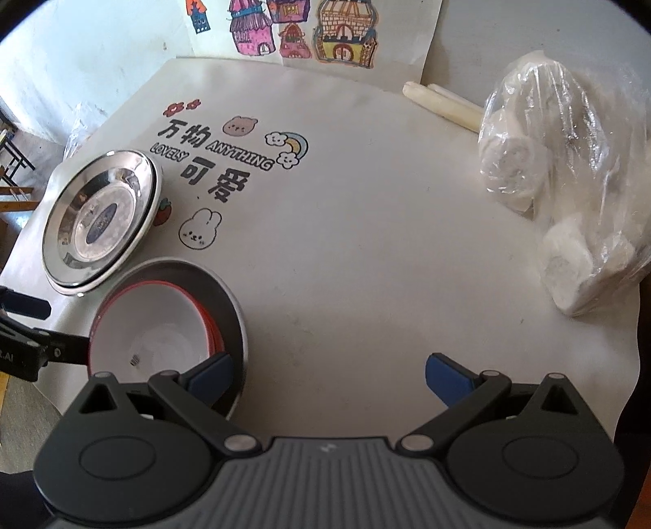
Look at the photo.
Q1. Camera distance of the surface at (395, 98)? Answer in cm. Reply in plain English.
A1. The depth of the surface at (395, 98) is 29.6cm.

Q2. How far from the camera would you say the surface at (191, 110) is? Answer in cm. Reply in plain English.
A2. Seen from the camera, the surface at (191, 110) lies at a depth of 31.2cm.

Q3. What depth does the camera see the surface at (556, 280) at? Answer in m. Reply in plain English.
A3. The range from the camera to the surface at (556, 280) is 0.189m.

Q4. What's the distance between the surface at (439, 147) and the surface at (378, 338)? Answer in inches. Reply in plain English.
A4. From the surface at (439, 147) to the surface at (378, 338) it is 7.9in.

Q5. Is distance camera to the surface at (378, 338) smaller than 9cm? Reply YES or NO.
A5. NO

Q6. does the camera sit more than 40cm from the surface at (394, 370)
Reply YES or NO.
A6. NO

